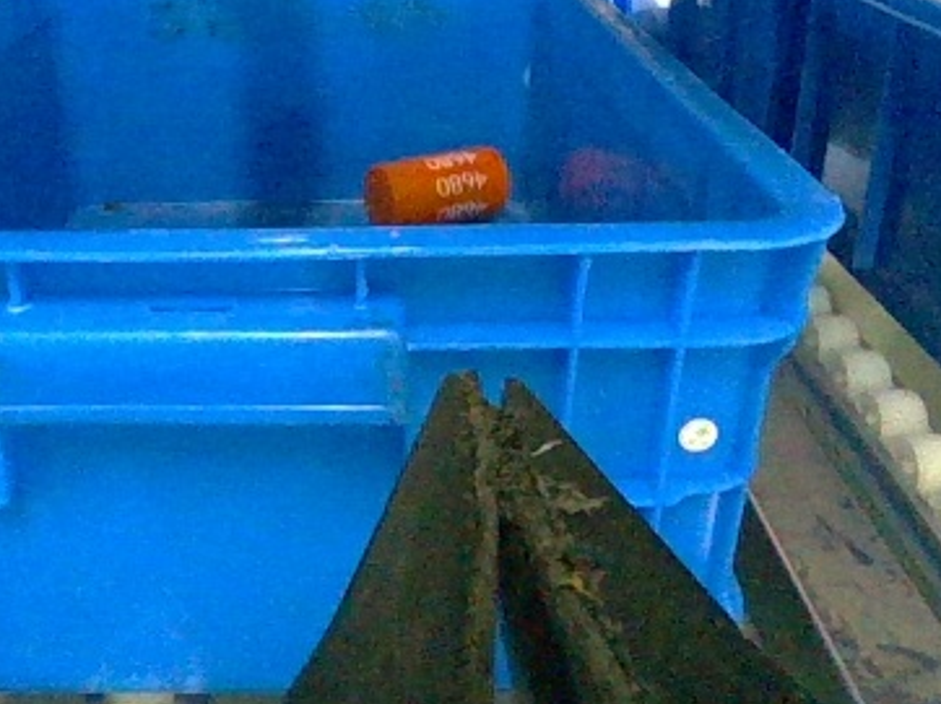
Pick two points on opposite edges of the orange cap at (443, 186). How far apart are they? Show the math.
Physical size ≈ 8.7 cm
Edges: (364, 190), (510, 183)
Size in pixels = √((510 - 364)² + (190 - 183)²) = 146 px
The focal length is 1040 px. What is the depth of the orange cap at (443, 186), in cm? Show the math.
Depth = focal length · physical size / size in pixels = 1040 · 8.7 / 146 = 62.0 cm
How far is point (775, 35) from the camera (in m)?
0.669
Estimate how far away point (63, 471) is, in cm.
27.4
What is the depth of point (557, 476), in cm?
8.2
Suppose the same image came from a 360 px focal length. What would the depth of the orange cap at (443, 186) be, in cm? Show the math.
Depth = focal length · physical size / size in pixels = 360 · 8.7 / 146 = 21.5 cm
